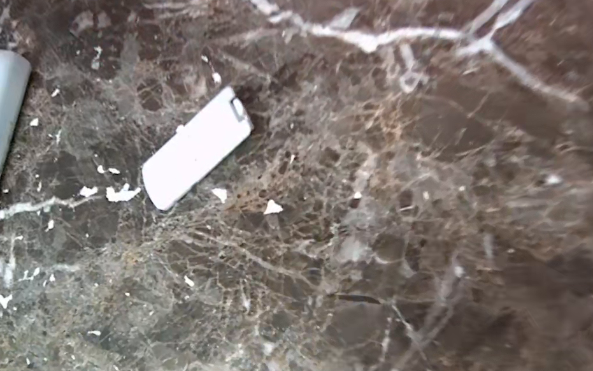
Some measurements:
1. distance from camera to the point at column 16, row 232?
Roughly 25.2 centimeters
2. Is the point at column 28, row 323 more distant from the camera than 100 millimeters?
Yes
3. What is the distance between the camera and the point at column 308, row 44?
Roughly 20.8 centimeters
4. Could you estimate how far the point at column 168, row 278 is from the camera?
Roughly 20.4 centimeters
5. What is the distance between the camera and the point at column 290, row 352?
Roughly 16.9 centimeters
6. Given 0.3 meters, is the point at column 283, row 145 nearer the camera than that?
Yes
